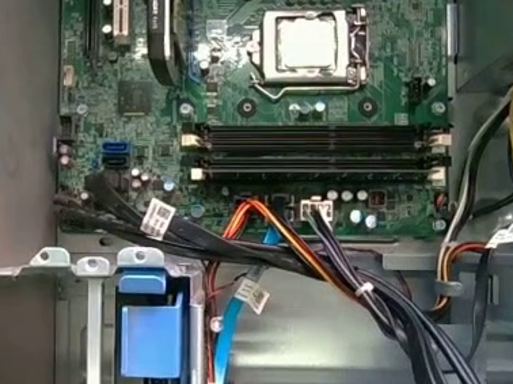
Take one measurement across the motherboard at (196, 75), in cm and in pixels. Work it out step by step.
Real span: about 24.2 cm
Opposite edges: (61, 75), (447, 75)
Span in the image = 447 - 61 = 386 px
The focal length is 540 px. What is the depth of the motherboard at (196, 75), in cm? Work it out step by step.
Distance = focal length * real span / span in the image = 540 * 24.2 / 386 = 33.9 cm
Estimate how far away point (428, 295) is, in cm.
34.0
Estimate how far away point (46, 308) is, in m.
0.34
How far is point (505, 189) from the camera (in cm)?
33.5
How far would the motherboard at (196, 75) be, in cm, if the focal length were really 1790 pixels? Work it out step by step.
Distance = focal length * real span / span in the image = 1790 * 24.2 / 386 = 112.2 cm
